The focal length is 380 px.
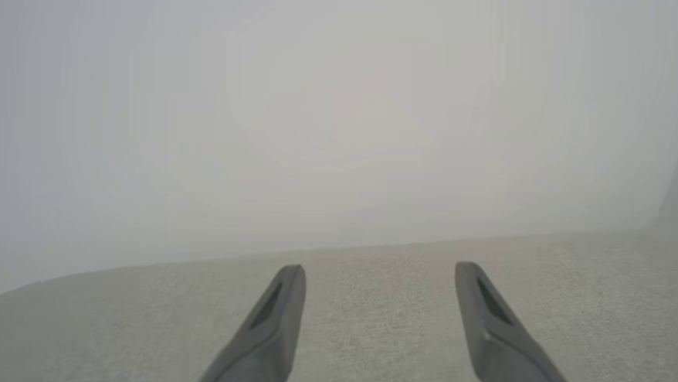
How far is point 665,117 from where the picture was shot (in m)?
0.578

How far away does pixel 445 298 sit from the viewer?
0.301 m

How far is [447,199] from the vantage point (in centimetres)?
60.8

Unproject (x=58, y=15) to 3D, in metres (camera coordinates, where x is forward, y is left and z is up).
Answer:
(0.475, 0.322, 0.201)

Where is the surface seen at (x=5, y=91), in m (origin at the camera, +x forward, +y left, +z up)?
(0.506, 0.409, 0.121)

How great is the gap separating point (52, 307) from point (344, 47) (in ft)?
1.370

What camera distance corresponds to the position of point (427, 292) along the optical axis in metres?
0.312

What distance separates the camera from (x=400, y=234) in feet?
2.042

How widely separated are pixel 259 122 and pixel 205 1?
15.3 cm

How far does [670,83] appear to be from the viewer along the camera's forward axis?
555mm

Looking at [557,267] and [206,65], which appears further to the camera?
[206,65]

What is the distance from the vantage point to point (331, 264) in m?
0.373

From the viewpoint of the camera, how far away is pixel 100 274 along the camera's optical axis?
41.3cm

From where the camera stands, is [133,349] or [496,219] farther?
[496,219]

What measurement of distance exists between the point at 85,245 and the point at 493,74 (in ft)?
2.122

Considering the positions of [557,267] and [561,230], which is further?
[561,230]

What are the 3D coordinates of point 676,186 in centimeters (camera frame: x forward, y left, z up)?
(62.9, -62.5, 1.0)

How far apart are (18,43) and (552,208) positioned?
31.00 inches

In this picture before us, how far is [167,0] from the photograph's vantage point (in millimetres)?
475

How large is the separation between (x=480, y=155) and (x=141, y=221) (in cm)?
51.8

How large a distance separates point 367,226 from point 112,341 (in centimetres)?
38.9
